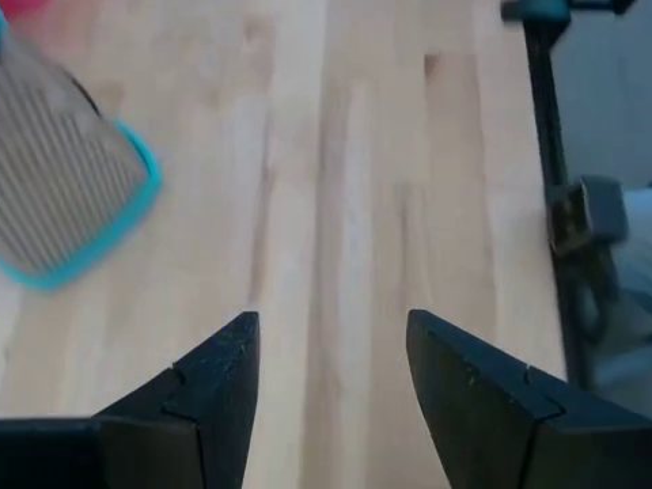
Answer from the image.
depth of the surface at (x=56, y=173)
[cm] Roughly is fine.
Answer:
The camera is 27 centimetres from the surface at (x=56, y=173).
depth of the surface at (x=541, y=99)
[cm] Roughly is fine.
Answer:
The camera is 40 centimetres from the surface at (x=541, y=99).
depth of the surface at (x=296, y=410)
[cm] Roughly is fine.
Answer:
The camera is 31 centimetres from the surface at (x=296, y=410).
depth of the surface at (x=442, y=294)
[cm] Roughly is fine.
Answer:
The camera is 34 centimetres from the surface at (x=442, y=294).
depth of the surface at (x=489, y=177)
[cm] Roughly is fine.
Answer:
The camera is 38 centimetres from the surface at (x=489, y=177).
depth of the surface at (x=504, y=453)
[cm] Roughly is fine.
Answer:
The camera is 7 centimetres from the surface at (x=504, y=453).
